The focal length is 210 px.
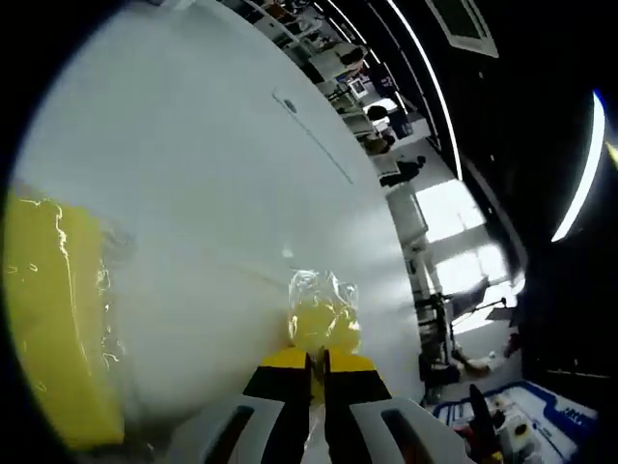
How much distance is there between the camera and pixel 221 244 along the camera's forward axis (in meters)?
0.13

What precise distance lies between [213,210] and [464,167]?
5280mm

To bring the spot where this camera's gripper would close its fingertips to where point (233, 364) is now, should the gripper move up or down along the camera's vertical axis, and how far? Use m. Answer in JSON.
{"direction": "down", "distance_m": 0.021}

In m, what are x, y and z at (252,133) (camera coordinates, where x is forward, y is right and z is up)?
(0.196, -0.075, 0.132)

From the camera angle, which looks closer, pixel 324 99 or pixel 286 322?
pixel 286 322

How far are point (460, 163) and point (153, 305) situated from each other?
5.11 meters

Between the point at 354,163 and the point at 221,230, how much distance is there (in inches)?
22.21

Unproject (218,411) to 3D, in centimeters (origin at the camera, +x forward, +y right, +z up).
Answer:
(4.5, -3.3, -5.2)

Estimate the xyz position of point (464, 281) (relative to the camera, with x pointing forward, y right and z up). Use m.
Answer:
(3.316, 2.933, -0.638)

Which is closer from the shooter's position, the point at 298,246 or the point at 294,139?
the point at 298,246

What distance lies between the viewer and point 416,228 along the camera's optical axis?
138.0 centimetres

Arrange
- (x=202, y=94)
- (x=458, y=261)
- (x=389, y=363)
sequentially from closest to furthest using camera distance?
1. (x=202, y=94)
2. (x=389, y=363)
3. (x=458, y=261)

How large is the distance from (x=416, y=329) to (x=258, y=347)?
2.230ft

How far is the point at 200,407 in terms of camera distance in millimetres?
73

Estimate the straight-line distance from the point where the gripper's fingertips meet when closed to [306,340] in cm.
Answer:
1.3

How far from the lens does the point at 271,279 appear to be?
6.30 inches

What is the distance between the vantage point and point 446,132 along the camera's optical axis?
3553 mm

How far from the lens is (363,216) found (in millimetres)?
457

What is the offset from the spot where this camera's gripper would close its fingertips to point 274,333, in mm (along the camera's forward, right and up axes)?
(18, -31, -12)

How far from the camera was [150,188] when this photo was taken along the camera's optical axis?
9.0cm

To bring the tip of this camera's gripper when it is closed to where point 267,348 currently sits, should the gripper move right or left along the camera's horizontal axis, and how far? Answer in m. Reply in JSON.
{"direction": "left", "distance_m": 0.034}

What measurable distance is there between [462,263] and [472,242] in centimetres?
53.6

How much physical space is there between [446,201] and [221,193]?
503.5 cm

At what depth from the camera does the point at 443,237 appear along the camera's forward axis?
12.642 feet

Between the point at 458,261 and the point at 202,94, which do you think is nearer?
the point at 202,94

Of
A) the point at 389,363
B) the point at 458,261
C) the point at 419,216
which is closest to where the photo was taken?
the point at 389,363

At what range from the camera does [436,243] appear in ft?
12.83
